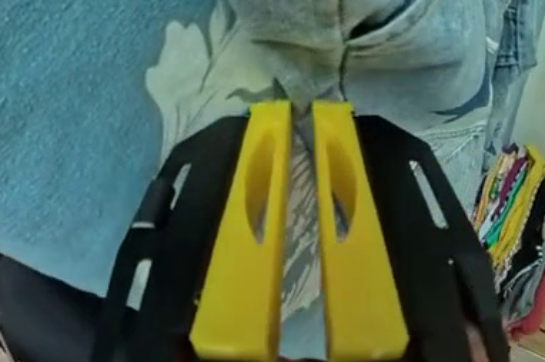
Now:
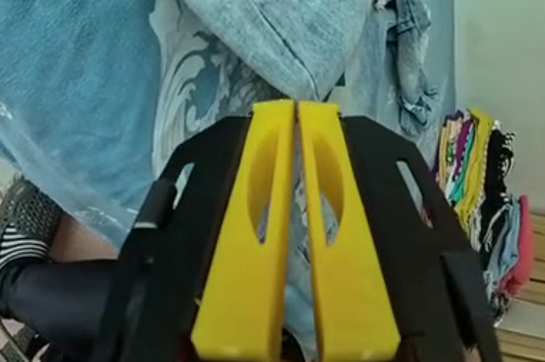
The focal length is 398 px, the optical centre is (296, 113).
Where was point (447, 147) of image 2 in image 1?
[493, 182]
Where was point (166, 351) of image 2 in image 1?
on the gripper
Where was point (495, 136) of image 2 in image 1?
out of view
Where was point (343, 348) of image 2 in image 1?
on the gripper
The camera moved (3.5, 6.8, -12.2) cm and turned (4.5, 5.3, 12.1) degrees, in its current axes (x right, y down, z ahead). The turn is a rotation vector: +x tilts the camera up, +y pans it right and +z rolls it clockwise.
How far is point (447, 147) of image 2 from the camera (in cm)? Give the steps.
Match in image 1: (493, 182)
Lens distortion: too large to triangulate
Estimated depth ≈ 134.9 cm
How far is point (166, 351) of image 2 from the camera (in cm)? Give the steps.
Match in image 1: it moves with the camera, so can't triangulate
Estimated depth ≈ 5.9 cm
